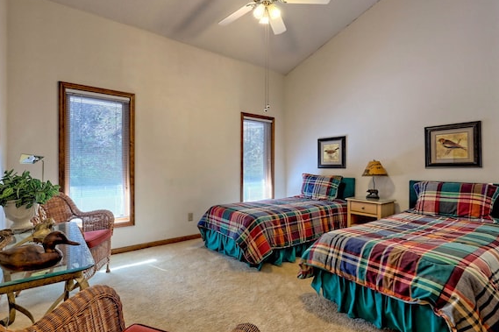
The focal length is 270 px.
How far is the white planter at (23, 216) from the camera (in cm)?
187.3
